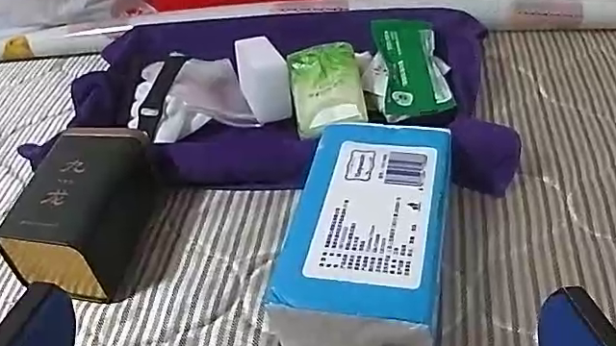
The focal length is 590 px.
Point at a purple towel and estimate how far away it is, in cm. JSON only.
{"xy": [234, 158], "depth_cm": 44.4}
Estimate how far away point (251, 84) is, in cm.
49.1
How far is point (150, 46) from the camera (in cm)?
61.5
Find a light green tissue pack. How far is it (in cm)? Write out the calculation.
Position in the image: (324, 75)
Opposite edges: (292, 95), (360, 82)
Size in pixels = sqrt((360 - 292)^2 + (95 - 82)^2) = 69 px
Physical size ≈ 5.5 cm
Distance from the camera = focal length * physical size / size in pixels = 590 * 5.5 / 69 = 47.0 cm
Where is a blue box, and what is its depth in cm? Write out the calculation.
Position in the image: (356, 270)
Opposite edges: (284, 238), (442, 250)
Size in pixels = sqrt((442 - 284)^2 + (250 - 238)^2) = 158 px
Physical size ≈ 9.1 cm
Distance from the camera = focal length * physical size / size in pixels = 590 * 9.1 / 158 = 34.0 cm
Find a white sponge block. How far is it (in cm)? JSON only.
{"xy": [260, 66], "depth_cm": 47.7}
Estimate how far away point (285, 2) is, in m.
0.628
